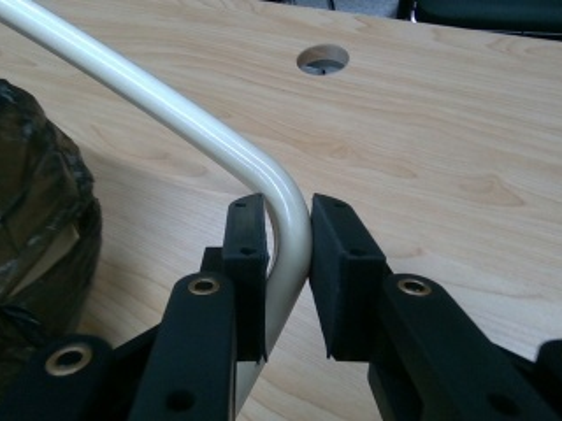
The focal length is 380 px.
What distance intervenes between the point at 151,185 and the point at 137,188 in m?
0.012

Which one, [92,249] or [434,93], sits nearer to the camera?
[92,249]

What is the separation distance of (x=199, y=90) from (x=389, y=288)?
0.336 meters

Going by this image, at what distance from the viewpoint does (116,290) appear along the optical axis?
0.250 metres

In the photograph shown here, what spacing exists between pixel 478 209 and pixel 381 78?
0.498 feet

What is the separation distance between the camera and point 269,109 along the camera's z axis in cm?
34.0

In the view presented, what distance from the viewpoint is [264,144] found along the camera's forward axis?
0.315m

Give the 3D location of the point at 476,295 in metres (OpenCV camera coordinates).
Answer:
(0.112, 0.049, 0.230)

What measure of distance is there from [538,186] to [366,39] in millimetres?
212

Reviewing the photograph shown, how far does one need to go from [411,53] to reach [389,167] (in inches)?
5.63

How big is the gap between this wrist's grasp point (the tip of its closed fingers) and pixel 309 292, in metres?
0.135

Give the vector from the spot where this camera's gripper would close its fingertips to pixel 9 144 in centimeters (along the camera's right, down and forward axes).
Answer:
(-11.5, -3.4, 4.0)

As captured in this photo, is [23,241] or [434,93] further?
[434,93]

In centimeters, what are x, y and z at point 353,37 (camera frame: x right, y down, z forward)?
(7.2, -17.4, 38.9)

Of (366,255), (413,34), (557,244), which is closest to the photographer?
(366,255)

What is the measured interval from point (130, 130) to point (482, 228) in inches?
11.57

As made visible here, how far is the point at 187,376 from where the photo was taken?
1.98 inches

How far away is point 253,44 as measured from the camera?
0.402 meters

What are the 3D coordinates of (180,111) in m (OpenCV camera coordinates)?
(-0.026, -0.026, 0.097)

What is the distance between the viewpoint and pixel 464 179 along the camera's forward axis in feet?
0.907

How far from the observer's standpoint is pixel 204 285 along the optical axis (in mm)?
72

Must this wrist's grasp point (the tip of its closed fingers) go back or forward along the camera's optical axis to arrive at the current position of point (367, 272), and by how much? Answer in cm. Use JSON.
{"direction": "back", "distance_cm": 3.6}

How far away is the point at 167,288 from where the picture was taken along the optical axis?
24.7 cm

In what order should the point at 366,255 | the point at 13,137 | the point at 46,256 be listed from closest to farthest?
the point at 366,255
the point at 13,137
the point at 46,256

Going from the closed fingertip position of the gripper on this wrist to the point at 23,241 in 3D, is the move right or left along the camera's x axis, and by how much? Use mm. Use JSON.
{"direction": "left", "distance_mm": 116}

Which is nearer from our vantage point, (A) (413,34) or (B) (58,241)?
(B) (58,241)

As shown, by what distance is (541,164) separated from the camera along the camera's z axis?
278 mm
